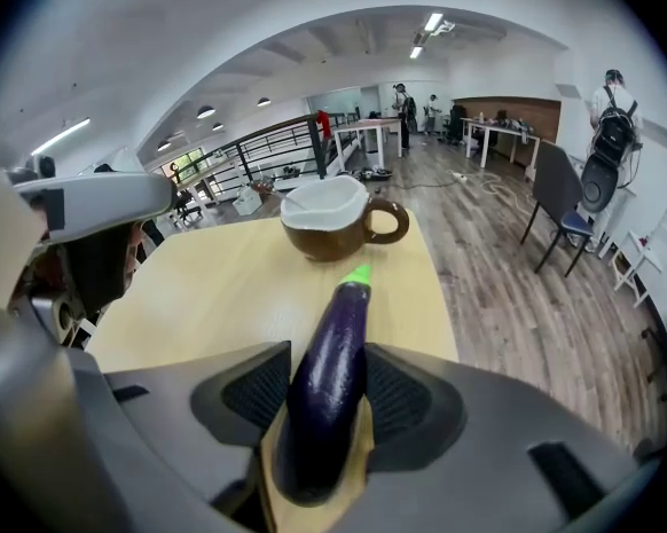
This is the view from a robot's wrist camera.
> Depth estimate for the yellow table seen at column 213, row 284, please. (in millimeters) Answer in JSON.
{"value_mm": 205}
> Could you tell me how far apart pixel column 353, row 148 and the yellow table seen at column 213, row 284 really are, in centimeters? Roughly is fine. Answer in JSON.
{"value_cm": 513}
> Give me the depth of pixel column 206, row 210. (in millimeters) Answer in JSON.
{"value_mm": 2030}
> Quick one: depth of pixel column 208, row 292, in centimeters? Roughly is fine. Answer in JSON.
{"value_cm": 20}
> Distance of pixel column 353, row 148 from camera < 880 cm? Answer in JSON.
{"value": true}
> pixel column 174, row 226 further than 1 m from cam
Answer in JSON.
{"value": true}
